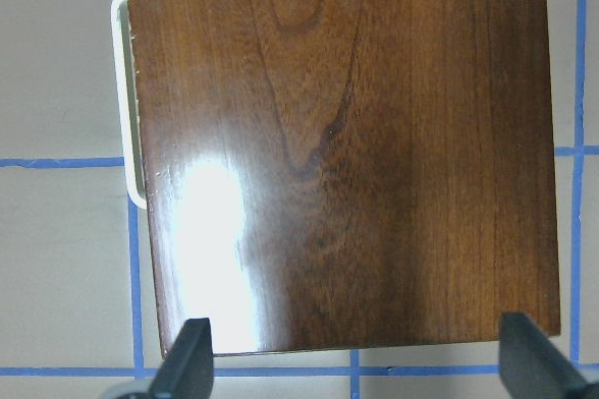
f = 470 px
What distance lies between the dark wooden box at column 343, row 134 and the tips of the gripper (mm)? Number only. 155
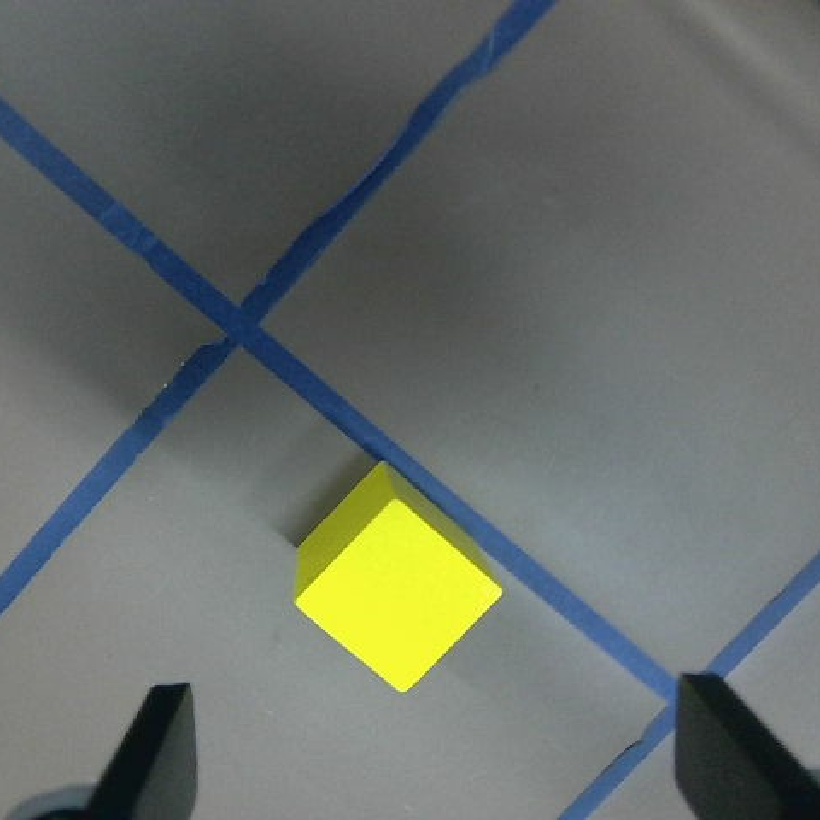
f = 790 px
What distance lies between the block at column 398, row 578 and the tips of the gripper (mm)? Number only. 92
